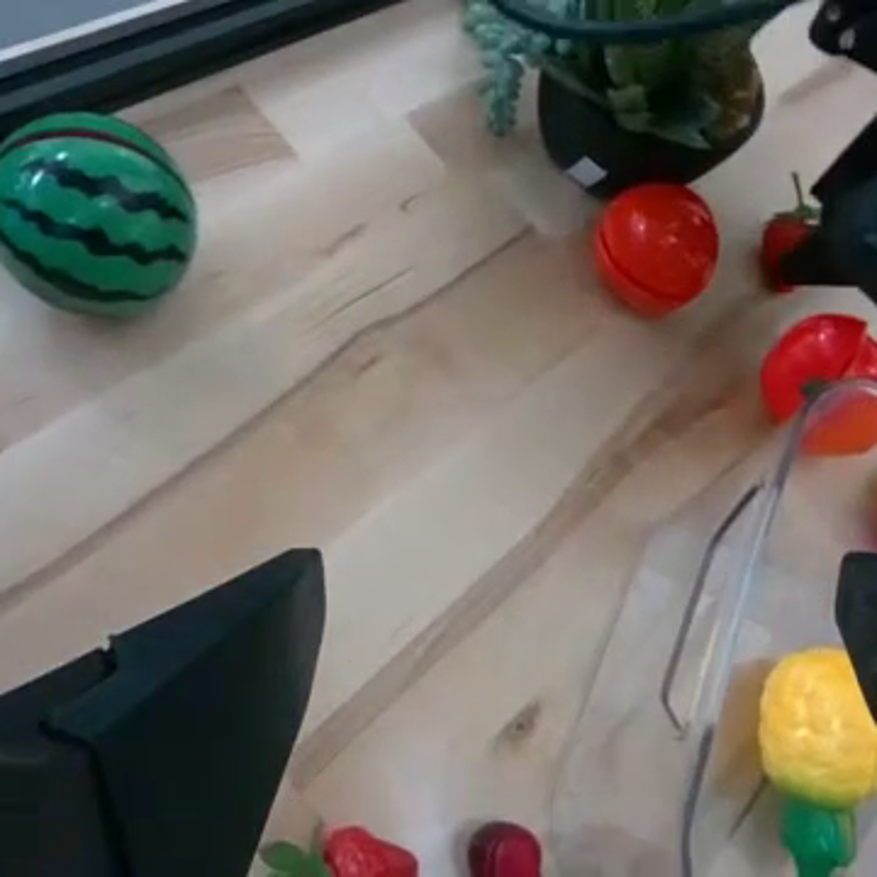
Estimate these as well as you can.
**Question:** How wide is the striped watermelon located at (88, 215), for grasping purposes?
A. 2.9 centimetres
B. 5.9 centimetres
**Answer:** B

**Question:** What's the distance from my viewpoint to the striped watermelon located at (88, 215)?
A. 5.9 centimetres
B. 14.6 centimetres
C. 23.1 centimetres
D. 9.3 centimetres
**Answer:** C

